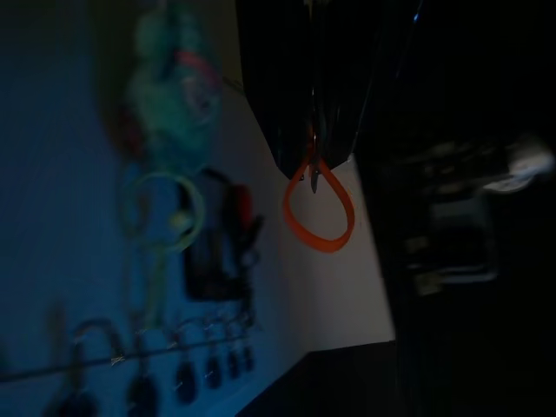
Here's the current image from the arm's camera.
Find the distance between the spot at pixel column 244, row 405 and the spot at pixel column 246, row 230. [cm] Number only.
14.6
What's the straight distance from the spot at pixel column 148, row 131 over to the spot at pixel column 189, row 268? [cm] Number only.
8.5
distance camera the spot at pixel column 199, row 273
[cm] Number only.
21.8
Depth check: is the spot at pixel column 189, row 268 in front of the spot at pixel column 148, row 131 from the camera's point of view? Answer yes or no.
No.
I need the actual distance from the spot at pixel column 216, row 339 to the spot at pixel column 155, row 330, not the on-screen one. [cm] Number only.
7.9
